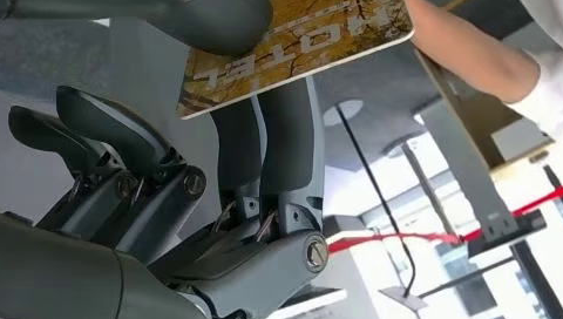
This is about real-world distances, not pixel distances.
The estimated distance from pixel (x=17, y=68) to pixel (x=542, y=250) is 16ft.
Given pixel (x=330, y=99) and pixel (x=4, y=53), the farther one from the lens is pixel (x=330, y=99).
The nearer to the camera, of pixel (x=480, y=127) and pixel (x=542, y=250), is pixel (x=480, y=127).
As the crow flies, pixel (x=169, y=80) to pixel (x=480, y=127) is 6ft.
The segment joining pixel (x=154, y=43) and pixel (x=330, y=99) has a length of 5ft.
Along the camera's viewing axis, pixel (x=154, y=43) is 4ft out.
